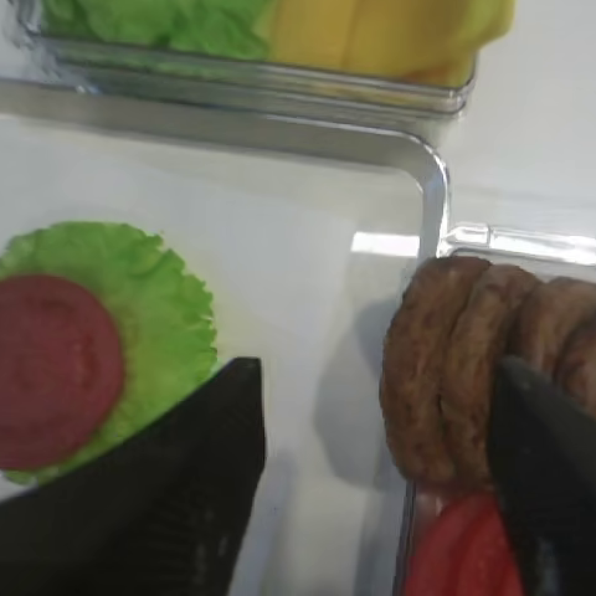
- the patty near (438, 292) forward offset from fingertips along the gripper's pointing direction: 97 mm
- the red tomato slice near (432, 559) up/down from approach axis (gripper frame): 113 mm down
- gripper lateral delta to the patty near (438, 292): 23 mm to the right
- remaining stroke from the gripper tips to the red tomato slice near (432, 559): 69 mm
